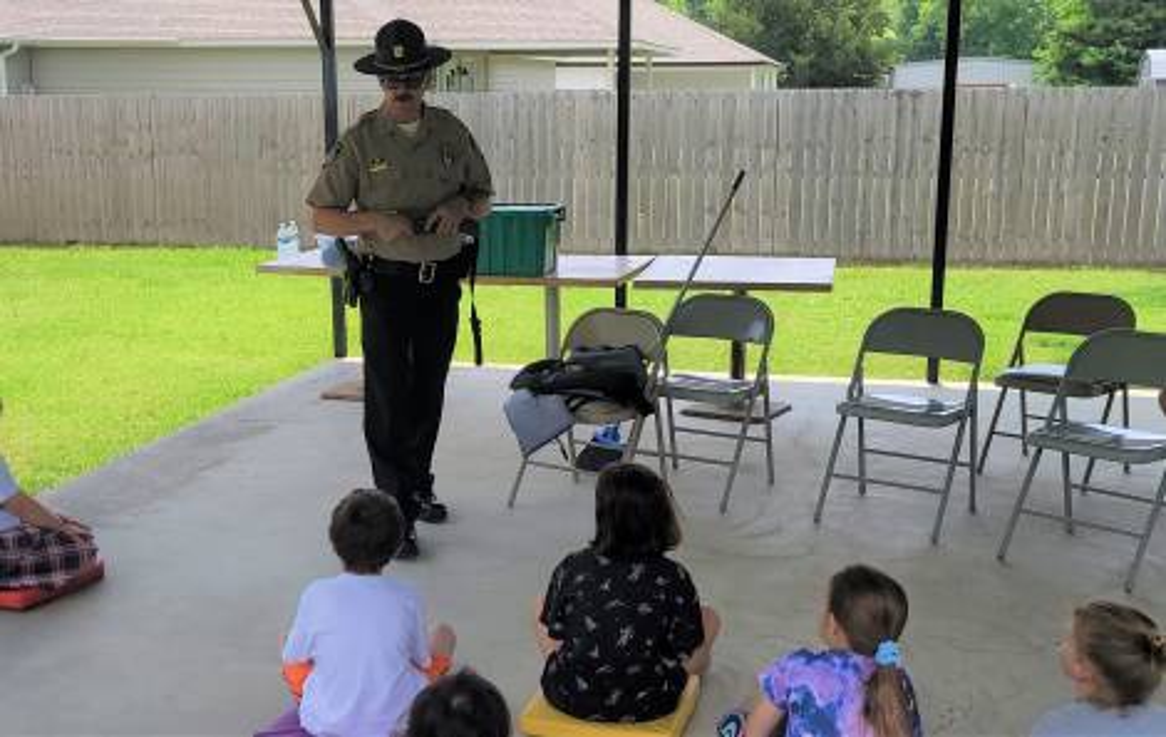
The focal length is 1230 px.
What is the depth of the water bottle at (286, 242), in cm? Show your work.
Opposite edges: (287, 221), (288, 260)
Physical span ≈ 19.6 cm
Span in the image = sqrt((288 - 287)^2 + (260 - 221)^2) = 39 px
Depth = focal length * physical span / span in the image = 1230 * 19.6 / 39 = 618.2 cm
